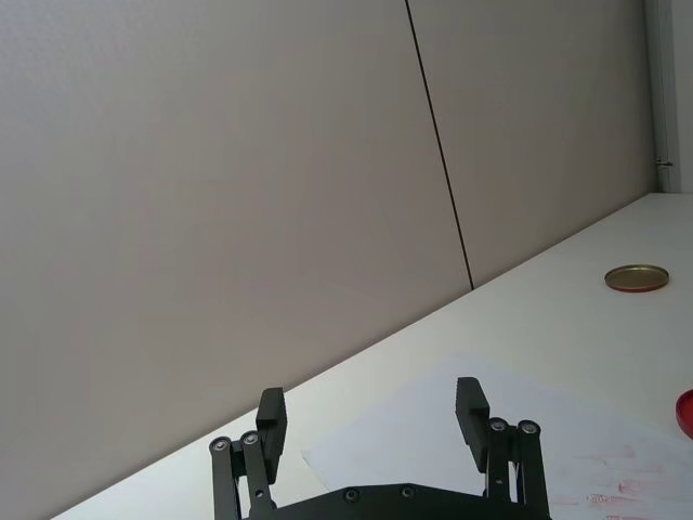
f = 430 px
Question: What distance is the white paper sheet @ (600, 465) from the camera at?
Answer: approximately 12.0 in

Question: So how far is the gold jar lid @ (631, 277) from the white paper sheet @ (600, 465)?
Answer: approximately 12.4 in

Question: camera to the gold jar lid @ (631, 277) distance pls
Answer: approximately 21.0 in

